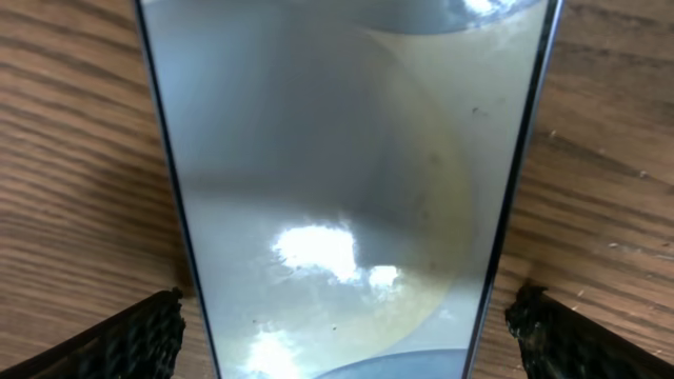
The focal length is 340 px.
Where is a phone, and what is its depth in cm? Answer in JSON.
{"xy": [348, 105], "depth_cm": 7.3}
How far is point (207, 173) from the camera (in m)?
0.08
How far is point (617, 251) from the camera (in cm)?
8.8
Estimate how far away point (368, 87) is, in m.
0.07
